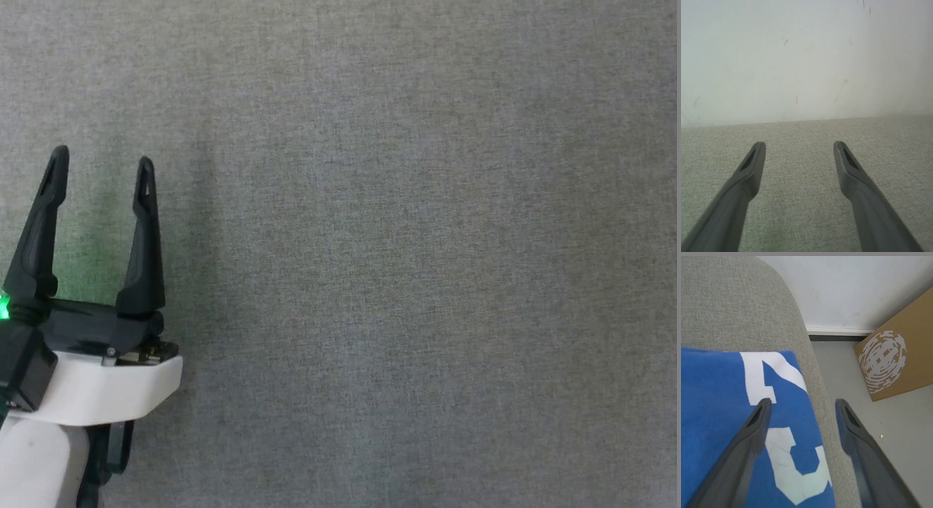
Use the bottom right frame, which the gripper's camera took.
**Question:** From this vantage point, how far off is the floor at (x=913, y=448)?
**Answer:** 68.3 cm

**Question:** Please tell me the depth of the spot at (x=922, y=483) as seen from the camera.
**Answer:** 64.8 cm

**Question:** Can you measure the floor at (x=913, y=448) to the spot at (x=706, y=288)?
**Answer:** 81.6 cm

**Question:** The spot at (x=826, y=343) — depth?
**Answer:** 67.5 cm

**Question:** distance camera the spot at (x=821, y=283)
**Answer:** 40.9 cm

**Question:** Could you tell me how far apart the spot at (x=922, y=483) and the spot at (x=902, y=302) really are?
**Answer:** 66.5 cm

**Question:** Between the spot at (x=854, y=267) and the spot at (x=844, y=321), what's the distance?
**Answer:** 21.4 cm

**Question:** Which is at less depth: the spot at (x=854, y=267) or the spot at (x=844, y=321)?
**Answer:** the spot at (x=854, y=267)

